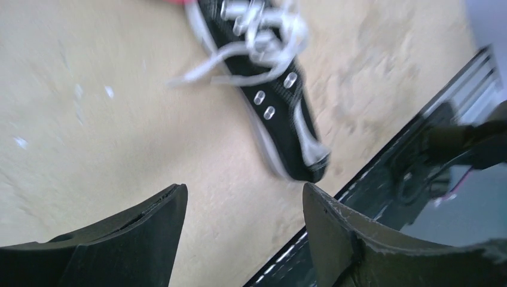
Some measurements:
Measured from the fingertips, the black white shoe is 15.8 centimeters away.
